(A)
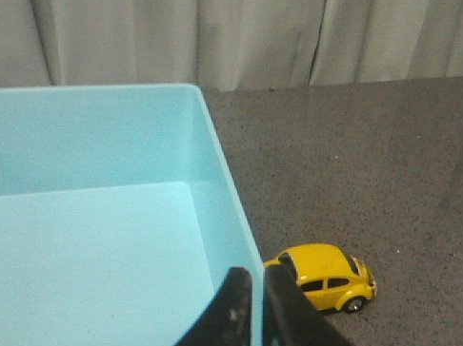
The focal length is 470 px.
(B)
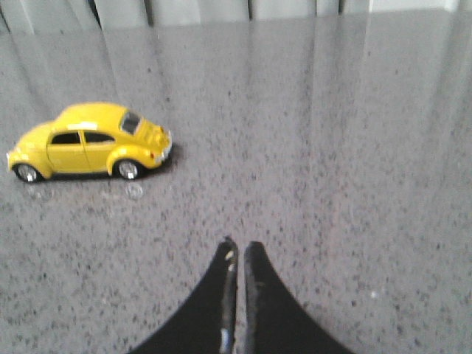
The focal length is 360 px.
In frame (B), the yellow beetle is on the left.
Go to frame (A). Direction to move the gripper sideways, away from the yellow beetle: left.
